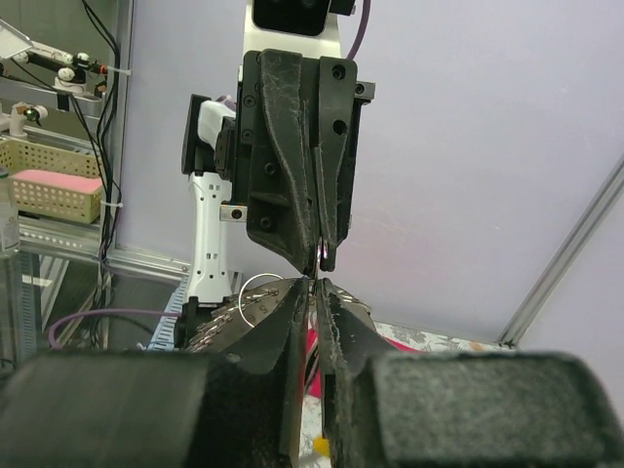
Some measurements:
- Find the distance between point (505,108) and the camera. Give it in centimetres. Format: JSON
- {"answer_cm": 74.5}
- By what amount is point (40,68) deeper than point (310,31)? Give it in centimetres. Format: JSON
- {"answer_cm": 134.4}
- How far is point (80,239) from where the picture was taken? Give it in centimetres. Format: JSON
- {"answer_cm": 82.1}
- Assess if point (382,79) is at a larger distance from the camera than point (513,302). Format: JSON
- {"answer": false}
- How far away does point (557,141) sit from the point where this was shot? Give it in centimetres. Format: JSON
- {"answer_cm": 78.1}
